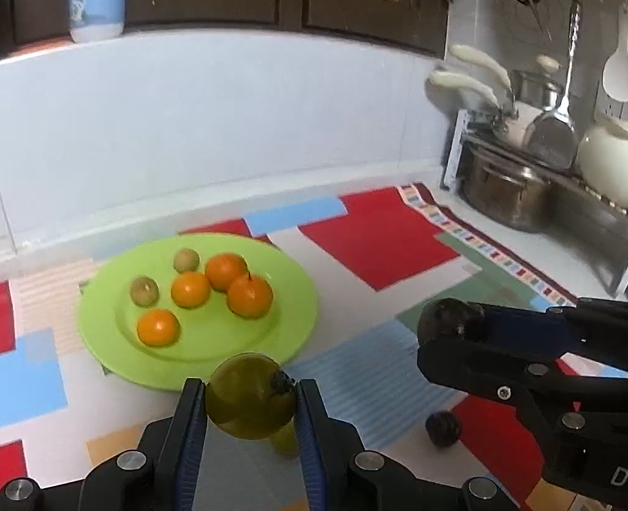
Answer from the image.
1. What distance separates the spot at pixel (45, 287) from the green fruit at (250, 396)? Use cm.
Around 33.5 cm.
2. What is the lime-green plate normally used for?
Serving or holding food
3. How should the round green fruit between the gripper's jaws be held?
Hold it gently but steadily so it neither gets squashed nor slips out.
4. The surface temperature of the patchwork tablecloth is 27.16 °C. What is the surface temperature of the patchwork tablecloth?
The tablecloth's surface temperature is 27.16 °C.
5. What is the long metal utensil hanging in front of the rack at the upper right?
It is a metal spatula with a wide, flat blade.
